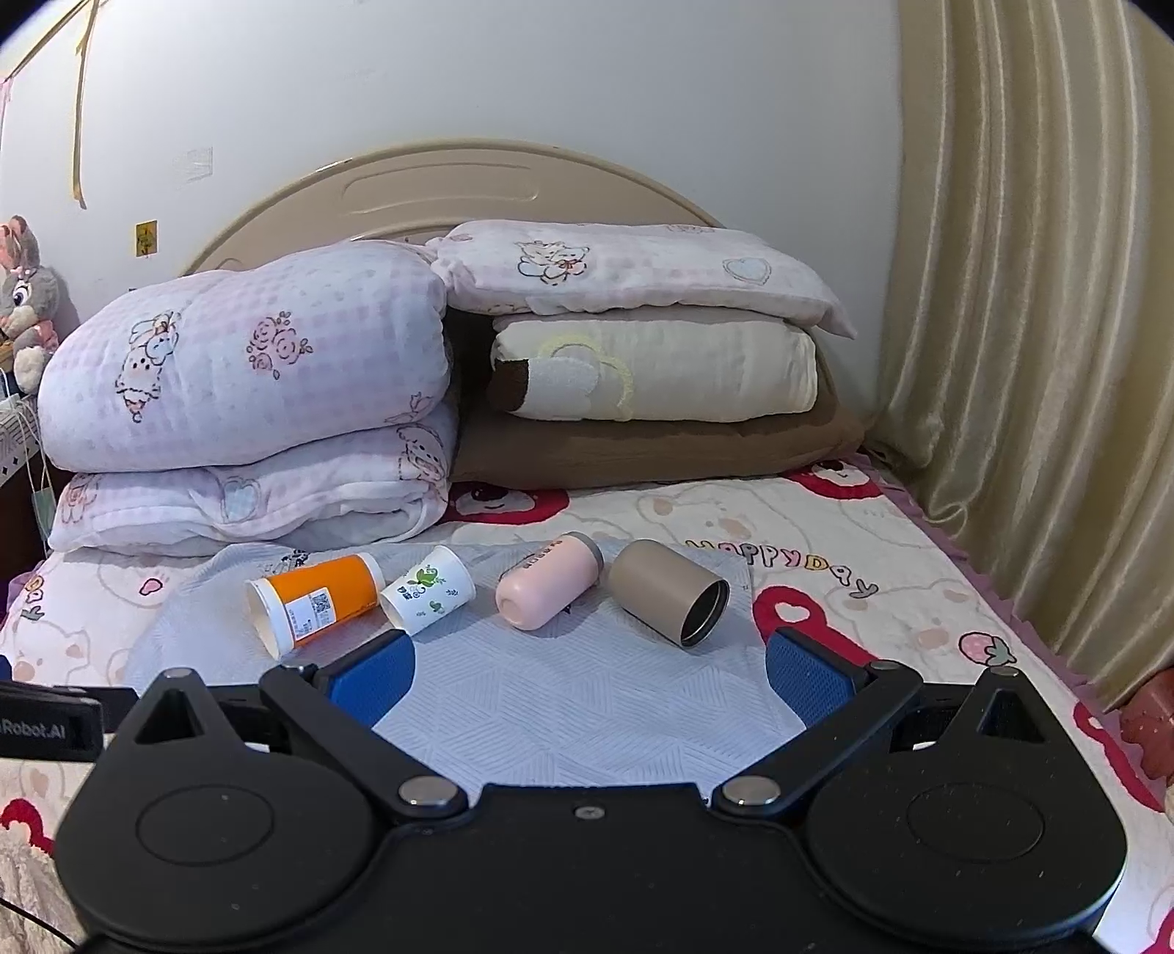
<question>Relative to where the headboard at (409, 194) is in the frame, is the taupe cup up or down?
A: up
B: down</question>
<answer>B</answer>
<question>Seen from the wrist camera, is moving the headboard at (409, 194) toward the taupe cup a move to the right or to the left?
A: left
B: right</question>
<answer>B</answer>
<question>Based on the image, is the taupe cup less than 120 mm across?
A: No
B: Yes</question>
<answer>B</answer>
